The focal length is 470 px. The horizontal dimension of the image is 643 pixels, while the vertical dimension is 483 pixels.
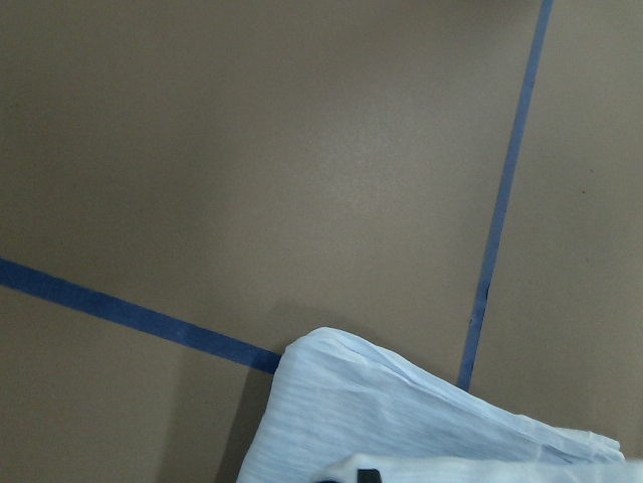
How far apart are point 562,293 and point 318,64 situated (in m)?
0.222

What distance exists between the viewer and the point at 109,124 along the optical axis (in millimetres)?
208

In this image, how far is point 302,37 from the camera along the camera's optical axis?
256 millimetres

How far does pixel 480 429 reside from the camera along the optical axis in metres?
0.264

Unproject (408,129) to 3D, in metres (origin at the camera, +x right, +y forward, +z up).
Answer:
(0.052, 0.280, 0.069)

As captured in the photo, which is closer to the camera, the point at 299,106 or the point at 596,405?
the point at 299,106

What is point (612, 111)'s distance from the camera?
36.8cm

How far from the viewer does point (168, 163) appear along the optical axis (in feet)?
0.712

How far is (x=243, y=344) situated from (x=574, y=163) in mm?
273

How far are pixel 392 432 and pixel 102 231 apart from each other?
0.171 meters

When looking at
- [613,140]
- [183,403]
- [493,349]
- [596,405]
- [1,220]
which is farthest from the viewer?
[613,140]

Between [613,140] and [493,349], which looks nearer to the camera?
[493,349]

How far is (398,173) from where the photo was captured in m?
0.273

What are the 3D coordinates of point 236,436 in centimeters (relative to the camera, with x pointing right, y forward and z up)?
(-3.9, 21.5, -8.8)

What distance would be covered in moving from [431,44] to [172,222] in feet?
0.647

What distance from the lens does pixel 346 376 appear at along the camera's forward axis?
22.9 centimetres

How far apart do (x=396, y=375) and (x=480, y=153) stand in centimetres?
15.5

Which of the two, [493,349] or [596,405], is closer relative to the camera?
[493,349]

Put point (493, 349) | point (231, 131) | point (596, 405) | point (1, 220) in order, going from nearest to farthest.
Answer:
point (1, 220) → point (231, 131) → point (493, 349) → point (596, 405)

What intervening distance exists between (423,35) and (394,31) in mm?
22

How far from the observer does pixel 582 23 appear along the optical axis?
0.364 metres

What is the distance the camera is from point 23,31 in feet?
0.647

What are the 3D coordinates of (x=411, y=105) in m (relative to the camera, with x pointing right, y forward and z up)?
(0.054, 0.283, 0.084)
